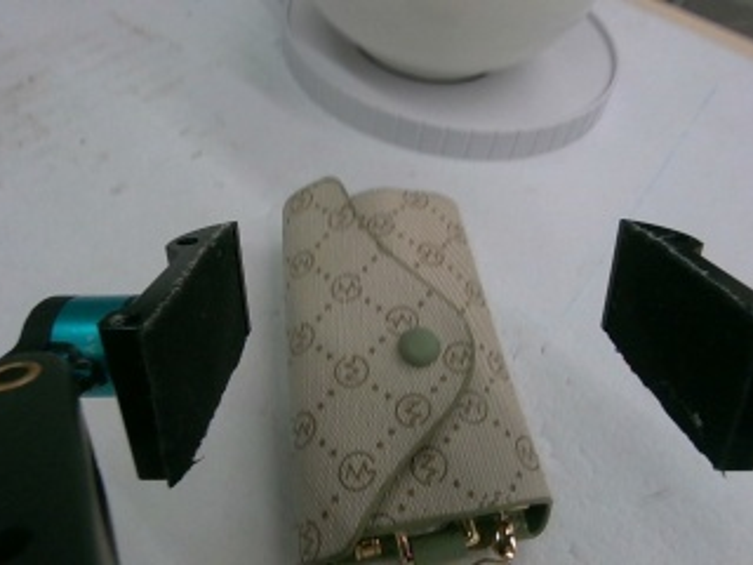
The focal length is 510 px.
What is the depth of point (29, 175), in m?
0.182
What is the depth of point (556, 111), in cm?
22.2
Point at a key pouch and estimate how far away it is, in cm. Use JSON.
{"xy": [422, 490], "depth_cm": 11.2}
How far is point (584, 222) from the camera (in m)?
0.202
